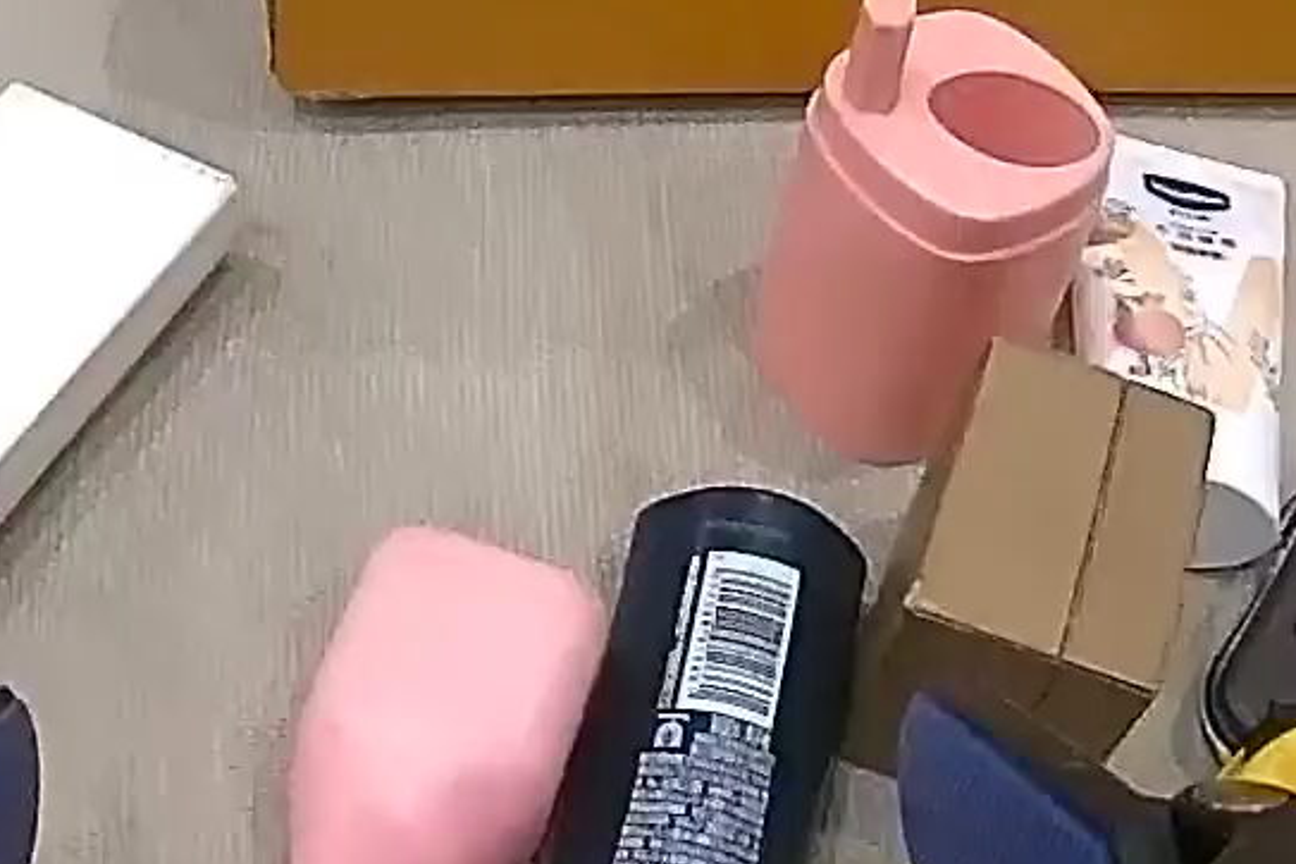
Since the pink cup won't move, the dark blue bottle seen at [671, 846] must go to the right in the image to meet it.
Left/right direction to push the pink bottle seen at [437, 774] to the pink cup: right.
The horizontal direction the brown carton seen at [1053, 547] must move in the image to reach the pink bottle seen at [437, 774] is left.
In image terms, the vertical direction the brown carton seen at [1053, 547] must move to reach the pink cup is up.
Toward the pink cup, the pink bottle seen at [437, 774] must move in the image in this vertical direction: up.
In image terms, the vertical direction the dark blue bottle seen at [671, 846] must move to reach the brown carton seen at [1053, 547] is up.
